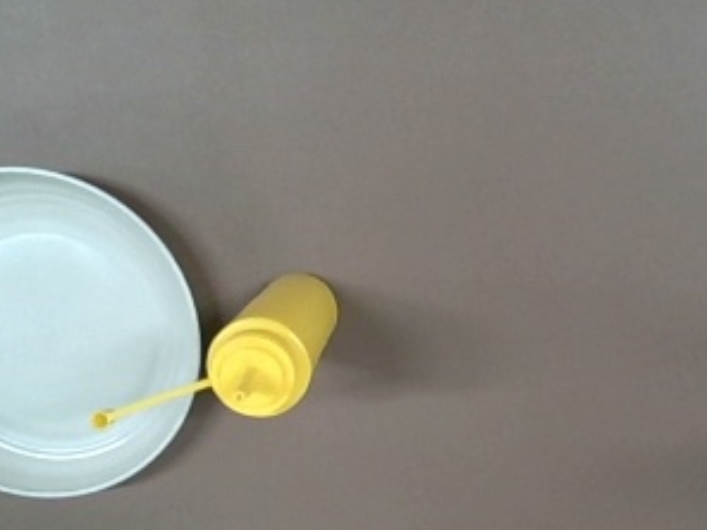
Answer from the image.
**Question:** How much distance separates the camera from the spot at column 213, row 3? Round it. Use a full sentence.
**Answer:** Relative to the camera, the spot at column 213, row 3 sits at a depth of 54cm.

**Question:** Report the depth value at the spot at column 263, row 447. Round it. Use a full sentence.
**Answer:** The distance between the lens and the spot at column 263, row 447 is 58cm.

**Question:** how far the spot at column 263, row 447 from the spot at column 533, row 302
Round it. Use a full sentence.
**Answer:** The real-world distance between the spot at column 263, row 447 and the spot at column 533, row 302 is approximately 19cm.

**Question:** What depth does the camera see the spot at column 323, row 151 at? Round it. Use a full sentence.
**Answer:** The camera is separated from the spot at column 323, row 151 by 55cm.

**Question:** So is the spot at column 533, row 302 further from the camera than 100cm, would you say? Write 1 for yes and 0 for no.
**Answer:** 0

